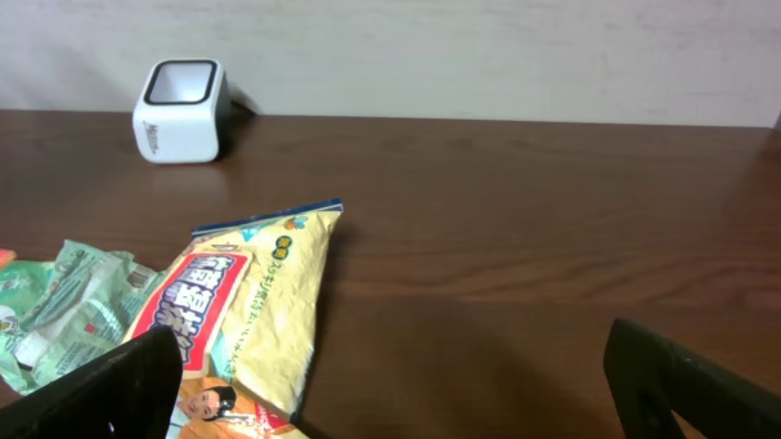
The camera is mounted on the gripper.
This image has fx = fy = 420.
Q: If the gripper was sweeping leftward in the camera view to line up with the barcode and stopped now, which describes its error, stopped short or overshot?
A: stopped short
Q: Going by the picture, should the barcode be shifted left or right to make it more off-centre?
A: left
